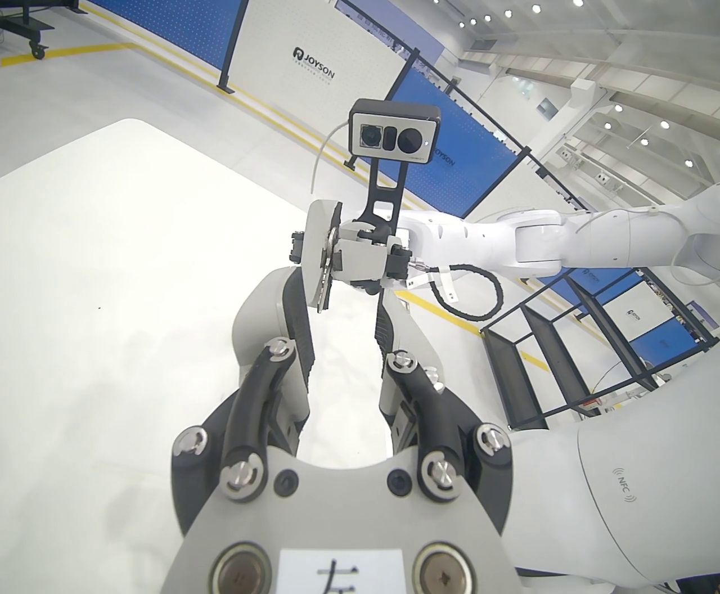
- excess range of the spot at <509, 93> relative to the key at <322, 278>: 434.8 centimeters
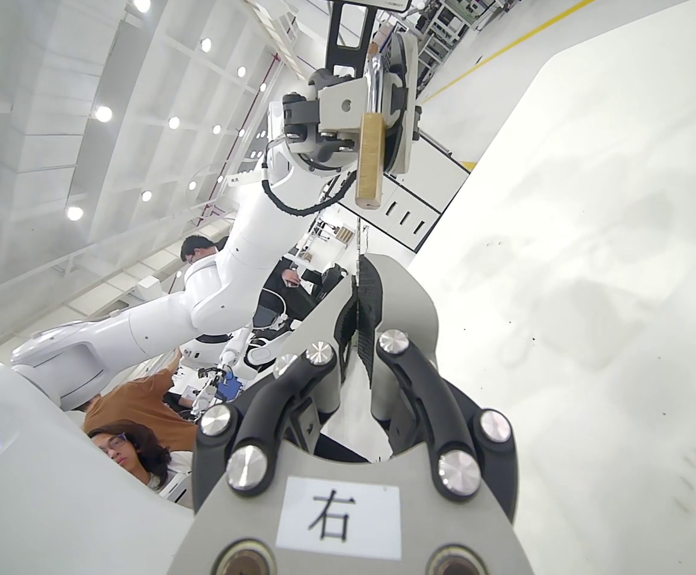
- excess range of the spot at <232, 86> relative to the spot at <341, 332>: 526.9 centimeters
